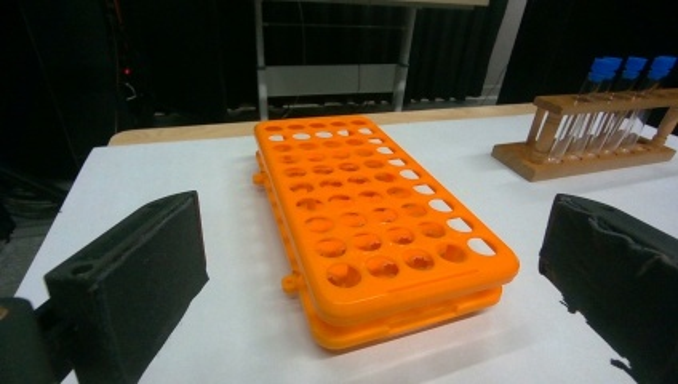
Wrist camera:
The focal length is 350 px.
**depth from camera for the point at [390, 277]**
approx. 19.5 cm

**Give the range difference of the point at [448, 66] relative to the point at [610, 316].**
approx. 240.9 cm

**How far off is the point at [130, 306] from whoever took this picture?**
approx. 6.4 cm

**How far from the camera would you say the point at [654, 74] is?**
approx. 37.6 cm

